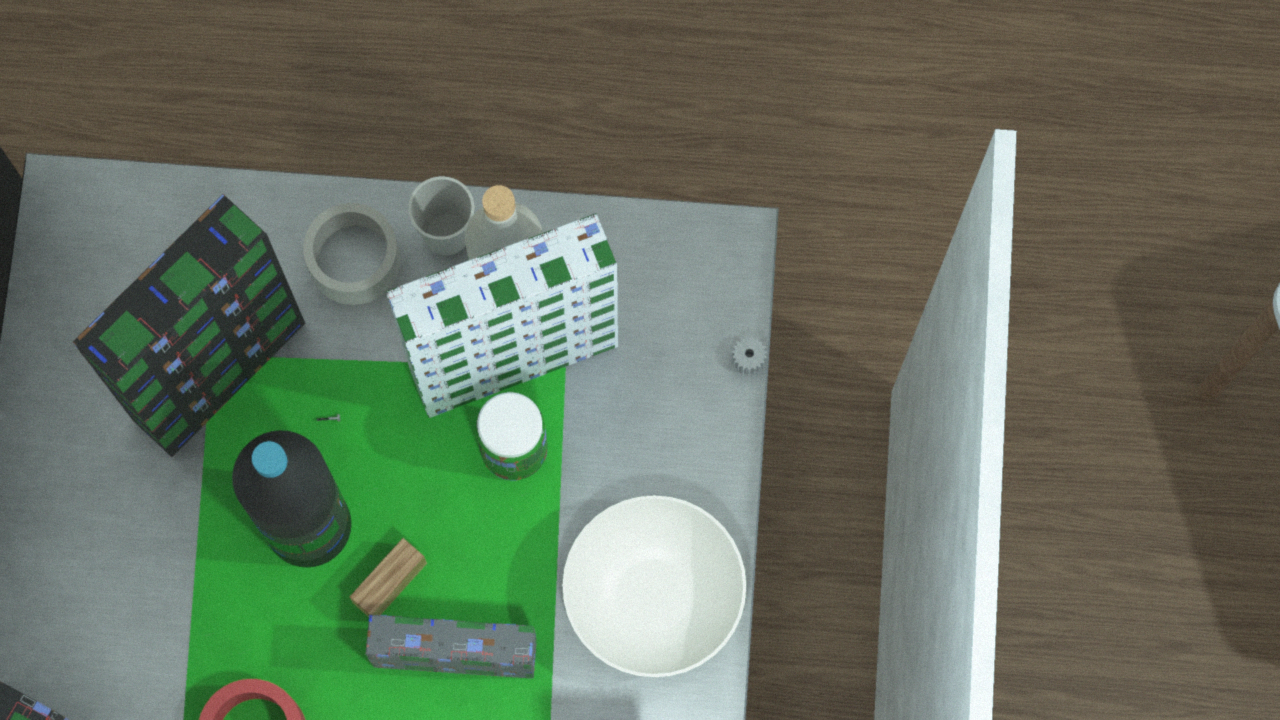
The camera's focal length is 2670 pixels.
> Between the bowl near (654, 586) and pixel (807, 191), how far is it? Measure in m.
1.06 m
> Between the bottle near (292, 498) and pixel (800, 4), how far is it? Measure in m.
1.49 m
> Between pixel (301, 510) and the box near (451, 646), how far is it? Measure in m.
0.22 m
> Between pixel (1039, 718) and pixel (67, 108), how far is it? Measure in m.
1.54 m
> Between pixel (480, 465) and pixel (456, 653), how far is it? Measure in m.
0.23 m
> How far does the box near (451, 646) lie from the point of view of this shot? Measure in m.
2.59 m
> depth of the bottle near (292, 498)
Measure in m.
2.46 m
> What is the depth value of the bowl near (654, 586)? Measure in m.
2.69 m
